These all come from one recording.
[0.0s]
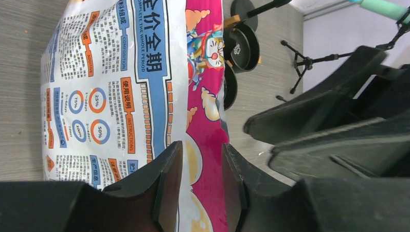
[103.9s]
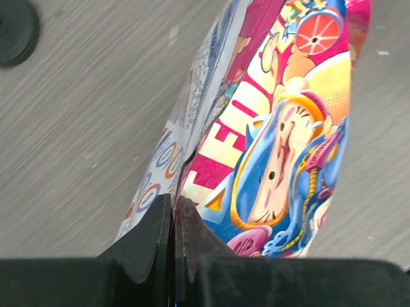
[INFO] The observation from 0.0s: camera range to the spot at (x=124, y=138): 0.191 m.
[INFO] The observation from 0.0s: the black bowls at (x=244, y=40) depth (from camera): 0.620 m.
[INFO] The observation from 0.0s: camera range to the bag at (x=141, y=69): 0.173 m.
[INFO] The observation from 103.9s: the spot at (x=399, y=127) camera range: 0.395 m.
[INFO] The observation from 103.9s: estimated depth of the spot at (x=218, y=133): 0.152 m.
